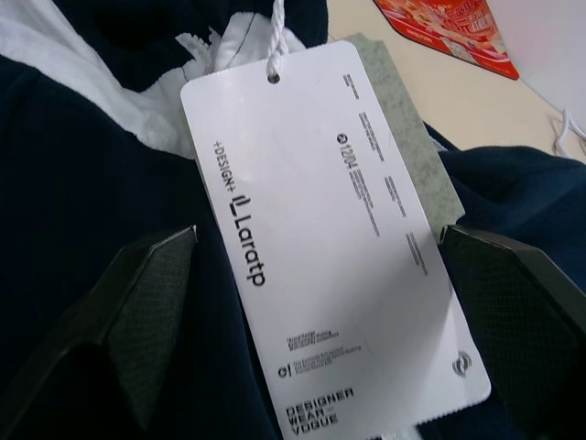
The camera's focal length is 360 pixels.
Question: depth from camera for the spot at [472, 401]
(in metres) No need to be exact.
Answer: 0.09

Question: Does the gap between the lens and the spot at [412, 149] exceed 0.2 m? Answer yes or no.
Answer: no

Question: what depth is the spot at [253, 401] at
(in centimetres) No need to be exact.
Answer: 8

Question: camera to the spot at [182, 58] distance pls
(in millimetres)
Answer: 145

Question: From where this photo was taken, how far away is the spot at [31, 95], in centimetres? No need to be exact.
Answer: 10

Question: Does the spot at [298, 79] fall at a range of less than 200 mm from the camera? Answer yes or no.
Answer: yes

